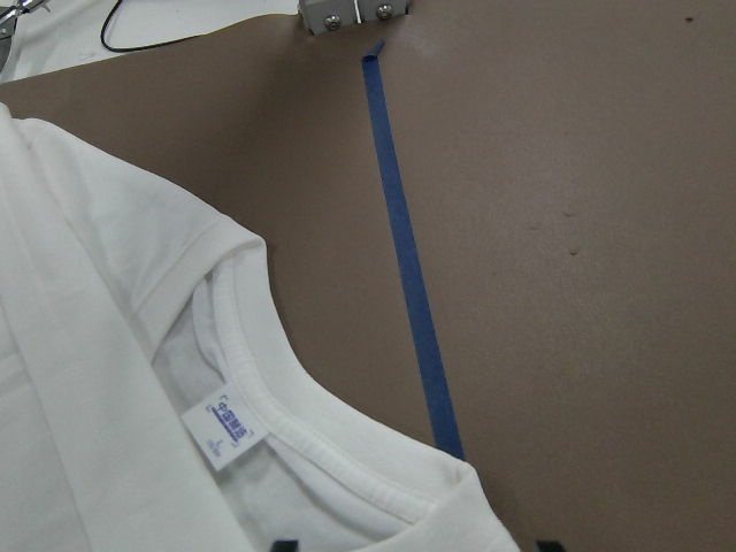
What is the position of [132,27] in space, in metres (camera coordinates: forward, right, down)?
(0.562, -0.251, -0.262)

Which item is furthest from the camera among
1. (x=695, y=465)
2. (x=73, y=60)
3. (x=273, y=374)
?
(x=73, y=60)

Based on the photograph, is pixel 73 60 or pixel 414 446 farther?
pixel 73 60

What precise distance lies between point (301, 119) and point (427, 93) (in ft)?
0.243

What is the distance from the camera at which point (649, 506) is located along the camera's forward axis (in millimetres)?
188

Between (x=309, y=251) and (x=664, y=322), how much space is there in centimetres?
16.2

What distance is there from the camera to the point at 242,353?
240mm

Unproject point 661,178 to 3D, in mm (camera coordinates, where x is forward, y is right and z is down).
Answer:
(257, 141, -46)

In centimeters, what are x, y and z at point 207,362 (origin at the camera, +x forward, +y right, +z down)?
(24.1, -7.3, 4.0)

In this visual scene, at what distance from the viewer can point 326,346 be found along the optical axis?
9.37 inches

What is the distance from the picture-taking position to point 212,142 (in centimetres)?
31.2

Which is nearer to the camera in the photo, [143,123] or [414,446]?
[414,446]

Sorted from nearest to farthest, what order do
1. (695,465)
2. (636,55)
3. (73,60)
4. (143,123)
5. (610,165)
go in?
(695,465) < (610,165) < (636,55) < (143,123) < (73,60)

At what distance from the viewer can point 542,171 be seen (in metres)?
0.268

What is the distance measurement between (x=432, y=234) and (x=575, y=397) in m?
0.098

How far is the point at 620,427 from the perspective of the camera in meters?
0.203

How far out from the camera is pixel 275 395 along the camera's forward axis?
228 millimetres

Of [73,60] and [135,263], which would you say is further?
[73,60]

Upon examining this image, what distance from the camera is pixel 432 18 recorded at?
13.31 inches

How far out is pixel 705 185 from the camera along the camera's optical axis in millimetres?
251

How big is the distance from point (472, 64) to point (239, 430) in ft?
0.784

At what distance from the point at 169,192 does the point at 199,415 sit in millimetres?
130
